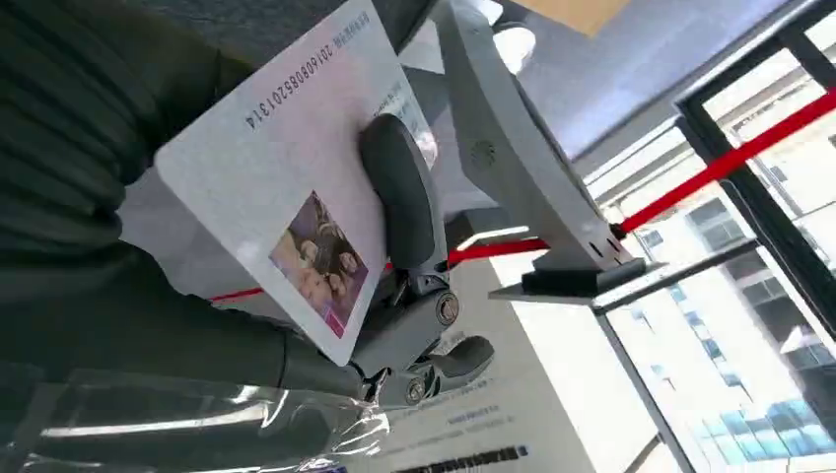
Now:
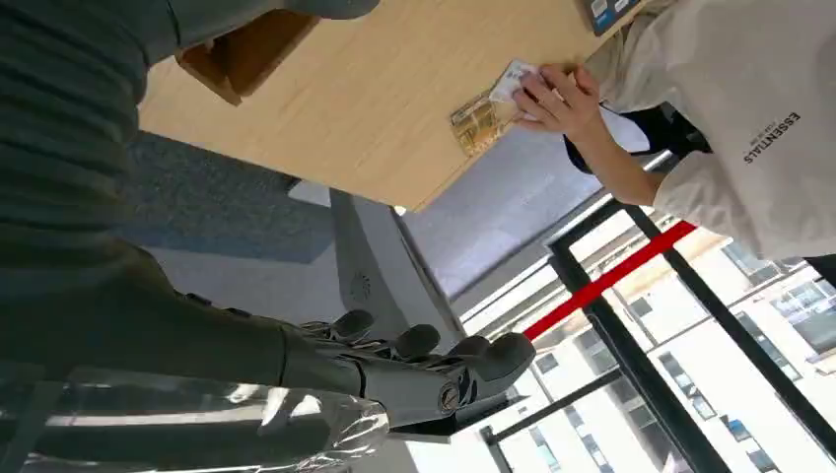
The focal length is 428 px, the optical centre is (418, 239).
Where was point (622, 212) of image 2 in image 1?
[783, 52]
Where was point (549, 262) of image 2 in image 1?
[676, 124]
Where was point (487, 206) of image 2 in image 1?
[610, 60]
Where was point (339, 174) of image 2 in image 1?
out of view
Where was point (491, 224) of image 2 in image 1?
[611, 82]
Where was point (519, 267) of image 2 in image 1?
[638, 132]
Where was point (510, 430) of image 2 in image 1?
[618, 302]
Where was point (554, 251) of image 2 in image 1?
[683, 111]
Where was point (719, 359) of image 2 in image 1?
out of view
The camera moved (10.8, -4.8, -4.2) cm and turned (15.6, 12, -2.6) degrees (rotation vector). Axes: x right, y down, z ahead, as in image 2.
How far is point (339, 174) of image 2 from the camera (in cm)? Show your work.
Match in image 1: out of view, so can't triangulate
Depth by eye ≈ 51.0 cm
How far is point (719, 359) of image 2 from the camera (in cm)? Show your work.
Match in image 1: out of view, so can't triangulate
Depth by eye ≈ 287.8 cm
